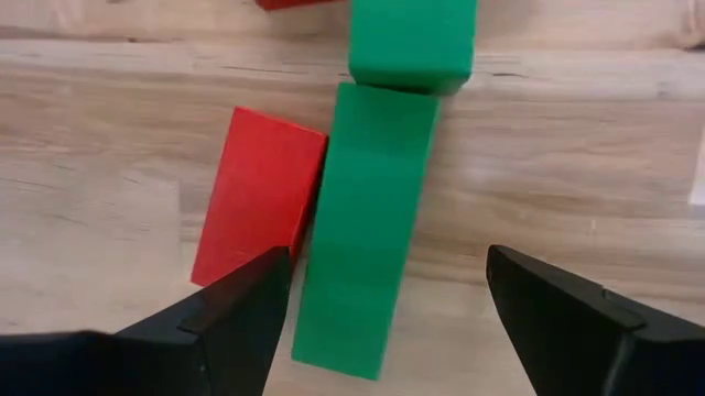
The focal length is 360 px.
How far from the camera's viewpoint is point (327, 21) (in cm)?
11.9

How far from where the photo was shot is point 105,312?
144 millimetres

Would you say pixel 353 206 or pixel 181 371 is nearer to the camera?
pixel 181 371

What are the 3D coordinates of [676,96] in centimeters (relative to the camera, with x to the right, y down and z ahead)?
(9.8, -3.2, 10.9)

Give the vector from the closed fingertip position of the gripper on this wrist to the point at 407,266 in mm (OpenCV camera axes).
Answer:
(6, 6, 17)

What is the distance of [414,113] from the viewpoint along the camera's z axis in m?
0.11

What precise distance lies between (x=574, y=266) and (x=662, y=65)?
0.223 ft

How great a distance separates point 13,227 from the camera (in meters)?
0.14

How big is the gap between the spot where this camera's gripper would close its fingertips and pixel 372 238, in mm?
9

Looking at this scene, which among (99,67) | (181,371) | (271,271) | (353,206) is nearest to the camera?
(181,371)

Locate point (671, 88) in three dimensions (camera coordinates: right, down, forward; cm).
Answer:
(9.6, -3.4, 10.9)

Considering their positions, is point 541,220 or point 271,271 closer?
point 271,271

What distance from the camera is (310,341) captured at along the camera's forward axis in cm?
11.8

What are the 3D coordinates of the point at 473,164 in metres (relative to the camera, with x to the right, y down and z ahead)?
(0.038, -0.011, 0.119)

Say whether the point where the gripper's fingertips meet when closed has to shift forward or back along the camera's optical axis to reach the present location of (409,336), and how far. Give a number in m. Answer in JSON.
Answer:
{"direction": "forward", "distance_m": 0.021}

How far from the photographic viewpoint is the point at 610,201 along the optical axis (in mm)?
116

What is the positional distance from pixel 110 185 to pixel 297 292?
84 millimetres

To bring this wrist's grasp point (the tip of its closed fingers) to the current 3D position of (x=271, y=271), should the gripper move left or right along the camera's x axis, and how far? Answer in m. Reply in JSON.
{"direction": "left", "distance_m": 0.032}

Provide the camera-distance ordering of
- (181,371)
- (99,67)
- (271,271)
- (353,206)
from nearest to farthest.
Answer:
(181,371) < (271,271) < (353,206) < (99,67)

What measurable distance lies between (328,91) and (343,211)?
4.2 centimetres

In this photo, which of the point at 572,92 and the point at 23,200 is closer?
the point at 572,92

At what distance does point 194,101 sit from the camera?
0.13 m

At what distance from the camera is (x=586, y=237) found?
11.8cm

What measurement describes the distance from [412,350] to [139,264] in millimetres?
110

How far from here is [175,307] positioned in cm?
6.8

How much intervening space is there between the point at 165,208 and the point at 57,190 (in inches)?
1.84

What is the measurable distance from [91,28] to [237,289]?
0.401 feet
